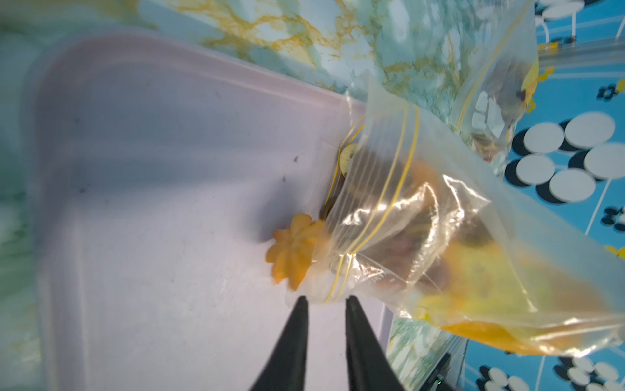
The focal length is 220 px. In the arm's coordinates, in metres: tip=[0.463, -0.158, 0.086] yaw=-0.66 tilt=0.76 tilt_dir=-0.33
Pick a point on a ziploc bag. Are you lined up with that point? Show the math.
Ziploc bag: pixel (498, 88)
Where the gripper would land if lowered straight down: (254, 246)
Offset right in the picture ≈ 0.381 m
Offset up in the picture ≈ 0.121 m
Picture right, in the arm's axes = (cos(yaw), sin(yaw)) = (cos(-0.66), sin(-0.66)) = (0.790, -0.613)
Picture up, in the arm's axes = (-sin(yaw), cos(yaw)) = (0.613, 0.790)
Move = offset right * picture right + offset up * picture up = 0.381 * (0.790, -0.613) + 0.121 * (0.613, 0.790) = (0.375, -0.138) m
Goal = tip + move = (0.463, -0.158) + (0.375, -0.138) = (0.838, -0.296) m
Distance to move = sqrt(0.375^2 + (-0.138)^2) = 0.400 m
Lined up (within 0.02 m)? 0.400 >= 0.02, so no
